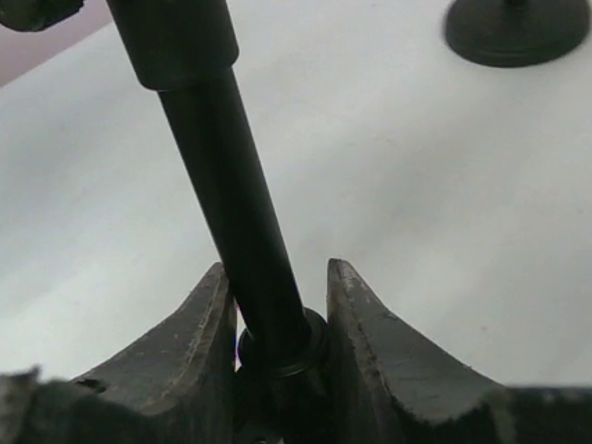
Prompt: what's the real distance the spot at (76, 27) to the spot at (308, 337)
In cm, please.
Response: Looks like 64.2 centimeters.

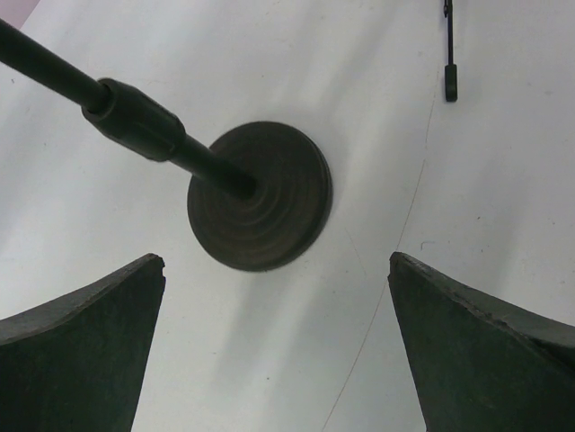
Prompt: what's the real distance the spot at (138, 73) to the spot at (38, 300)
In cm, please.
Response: Looks like 25.5 centimeters.

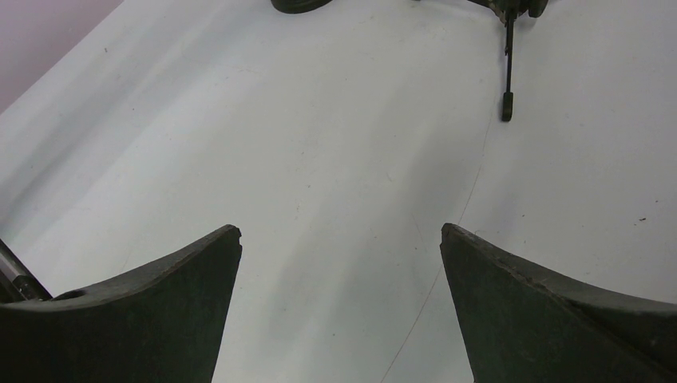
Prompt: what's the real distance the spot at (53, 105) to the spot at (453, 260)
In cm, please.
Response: Looks like 60.3 centimeters.

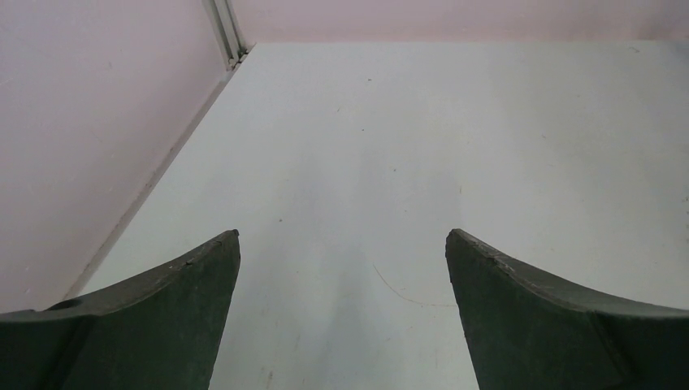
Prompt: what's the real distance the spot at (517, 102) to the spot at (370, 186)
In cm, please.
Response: Looks like 20.6 centimeters.

